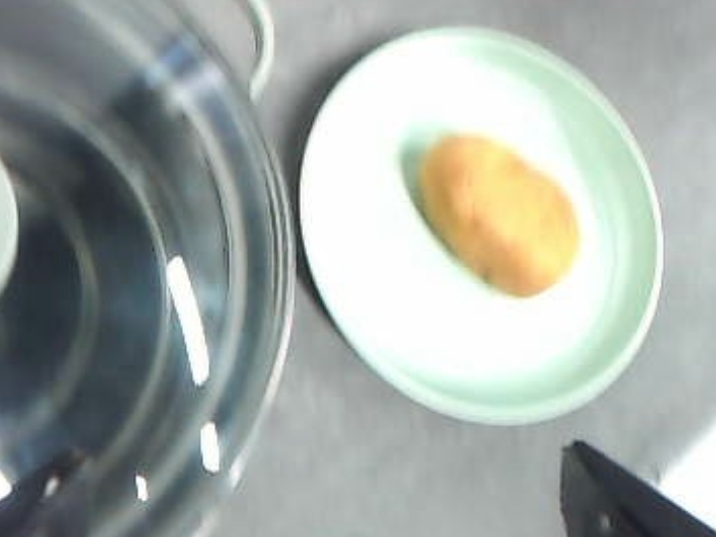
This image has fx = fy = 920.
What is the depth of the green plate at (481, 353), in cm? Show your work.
Real size ≈ 20.4 cm
Edge pixels: (481, 31), (481, 420)
Apparent size = 420 − 31 = 389 px
Distance from the camera = focal length × real size / apparent size = 920 × 20.4 / 389 = 48.2 cm
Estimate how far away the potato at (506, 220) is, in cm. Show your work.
Real size ≈ 9.0 cm
Edge pixels: (426, 156), (567, 269)
Apparent size = √((567 − 426)² + (269 − 156)²) = 181 px
Distance from the camera = focal length × real size / apparent size = 920 × 9.0 / 181 = 45.7 cm
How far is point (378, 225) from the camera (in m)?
0.473
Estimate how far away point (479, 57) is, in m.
0.498
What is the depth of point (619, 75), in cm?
54.7
